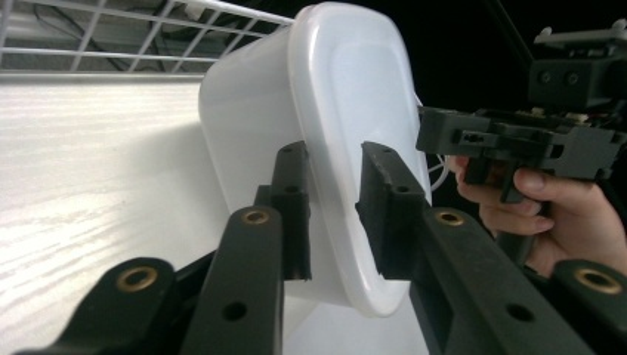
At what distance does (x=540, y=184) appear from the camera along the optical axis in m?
0.194

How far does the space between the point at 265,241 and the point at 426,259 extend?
3.8cm

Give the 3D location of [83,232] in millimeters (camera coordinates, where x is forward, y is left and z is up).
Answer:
(248, 178, -44)

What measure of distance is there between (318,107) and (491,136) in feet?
0.366

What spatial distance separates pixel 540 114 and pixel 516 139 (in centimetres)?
6.5

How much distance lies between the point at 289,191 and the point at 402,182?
0.030 metres

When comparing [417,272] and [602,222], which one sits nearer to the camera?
[417,272]

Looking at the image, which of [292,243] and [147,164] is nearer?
[292,243]

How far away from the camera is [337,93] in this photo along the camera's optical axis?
14.2 cm

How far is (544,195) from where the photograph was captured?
20.3cm

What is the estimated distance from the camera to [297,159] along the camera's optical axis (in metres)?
0.106

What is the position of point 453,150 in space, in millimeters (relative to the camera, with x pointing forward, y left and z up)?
(182, -80, 15)

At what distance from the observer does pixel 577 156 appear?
0.180m

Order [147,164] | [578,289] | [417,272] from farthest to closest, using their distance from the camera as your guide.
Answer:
[147,164], [417,272], [578,289]

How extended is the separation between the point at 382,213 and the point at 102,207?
0.863 ft

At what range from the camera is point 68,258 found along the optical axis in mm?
236

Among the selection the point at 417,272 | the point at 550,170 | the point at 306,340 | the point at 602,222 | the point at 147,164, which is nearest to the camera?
the point at 417,272

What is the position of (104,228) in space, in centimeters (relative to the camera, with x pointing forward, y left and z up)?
(25.8, 16.9, -4.2)

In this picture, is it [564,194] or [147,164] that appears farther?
[147,164]

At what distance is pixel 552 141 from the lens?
171mm

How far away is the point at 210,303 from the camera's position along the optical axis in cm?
4.9

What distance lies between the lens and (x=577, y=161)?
18.2 cm
